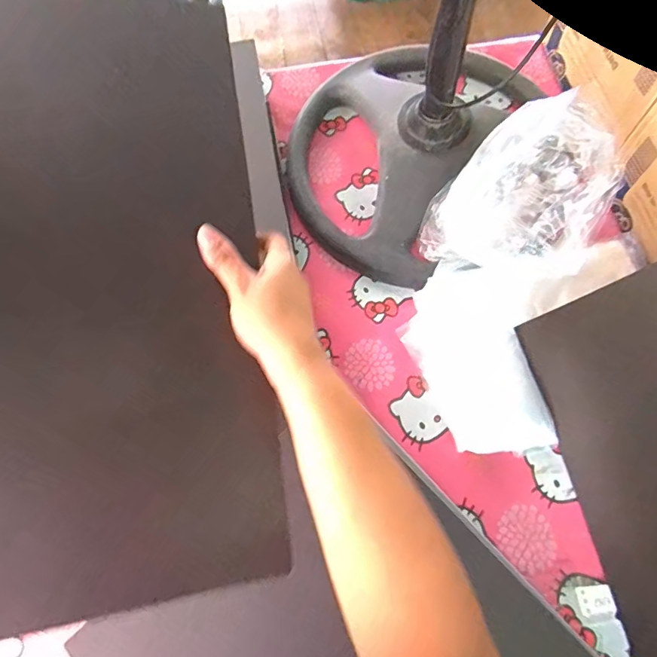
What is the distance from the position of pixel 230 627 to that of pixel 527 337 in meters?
0.47

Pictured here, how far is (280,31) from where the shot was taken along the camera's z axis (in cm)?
129.0

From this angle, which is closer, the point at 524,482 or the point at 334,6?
the point at 524,482

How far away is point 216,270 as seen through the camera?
1.165 ft

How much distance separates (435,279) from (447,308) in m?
0.04

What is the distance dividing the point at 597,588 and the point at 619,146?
0.53 metres

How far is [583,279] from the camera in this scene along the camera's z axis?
0.61 m

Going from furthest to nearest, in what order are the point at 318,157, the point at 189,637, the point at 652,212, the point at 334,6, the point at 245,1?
the point at 245,1, the point at 334,6, the point at 318,157, the point at 652,212, the point at 189,637

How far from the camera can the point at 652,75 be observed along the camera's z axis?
556 mm

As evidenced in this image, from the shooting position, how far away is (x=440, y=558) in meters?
0.29

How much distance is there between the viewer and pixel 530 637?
0.50 meters

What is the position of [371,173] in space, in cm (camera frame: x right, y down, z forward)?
(6.5, -23.1, 68.9)

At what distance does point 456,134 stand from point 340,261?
0.722 feet

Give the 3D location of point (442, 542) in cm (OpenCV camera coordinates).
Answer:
(7.4, 13.8, 29.7)

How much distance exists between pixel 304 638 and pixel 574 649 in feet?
0.92

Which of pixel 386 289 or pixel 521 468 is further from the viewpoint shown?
pixel 386 289

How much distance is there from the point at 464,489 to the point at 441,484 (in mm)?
25

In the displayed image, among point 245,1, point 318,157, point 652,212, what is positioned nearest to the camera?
point 652,212

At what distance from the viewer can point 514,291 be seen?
584mm

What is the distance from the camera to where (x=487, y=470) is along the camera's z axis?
530 millimetres

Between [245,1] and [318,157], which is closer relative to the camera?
[318,157]

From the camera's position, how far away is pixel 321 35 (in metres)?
1.28

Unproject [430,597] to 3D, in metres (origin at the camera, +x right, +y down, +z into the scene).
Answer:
(0.062, 0.162, 0.279)
